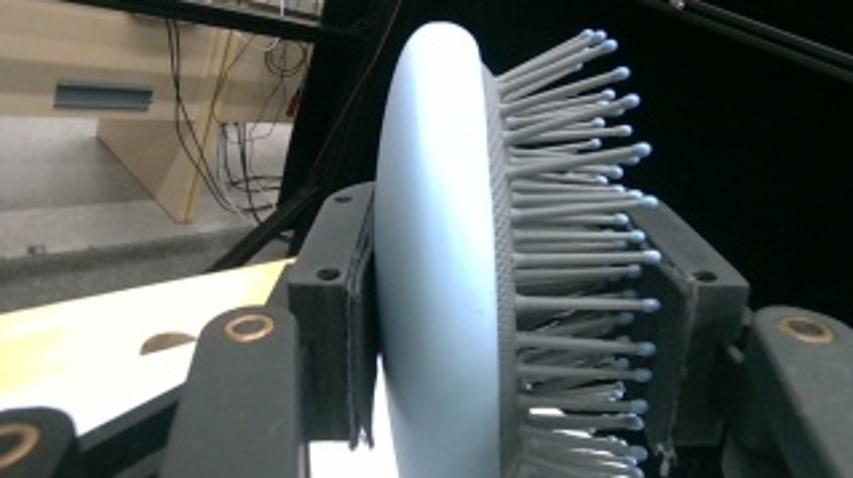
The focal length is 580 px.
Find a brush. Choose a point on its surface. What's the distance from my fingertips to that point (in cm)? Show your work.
Where the fingertips would meet: at (478, 235), depth ≈ 11.4 cm
Brush: at (512, 249), depth ≈ 8.6 cm
Ahead = object depth − fingertip depth = 8.6 − 11.4 = -2.8 cm
Right of the fingertips ≈ 0.3 cm
Down from the fingertips ≈ 0.0 cm
Distance = √(ahead² + right² + down²) = √((-2.8)² + 0.3² + 0.0²) = 2.8 cm
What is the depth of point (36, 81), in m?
1.245
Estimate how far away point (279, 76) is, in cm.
167.5
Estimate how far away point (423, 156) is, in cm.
8.3
